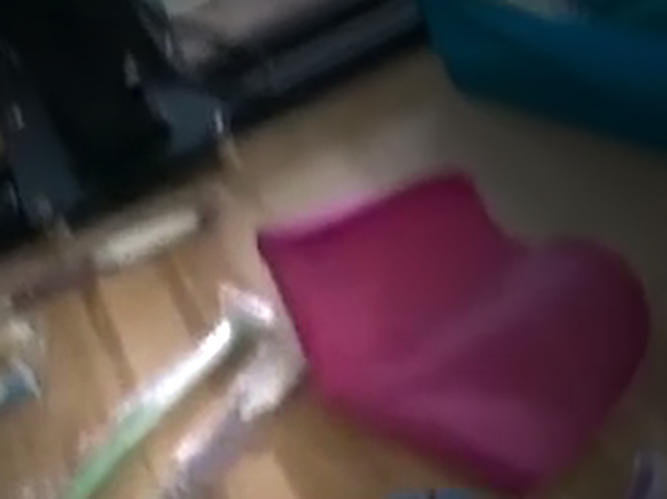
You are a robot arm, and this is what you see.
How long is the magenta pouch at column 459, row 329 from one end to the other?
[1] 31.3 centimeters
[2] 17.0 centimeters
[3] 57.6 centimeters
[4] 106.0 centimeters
2
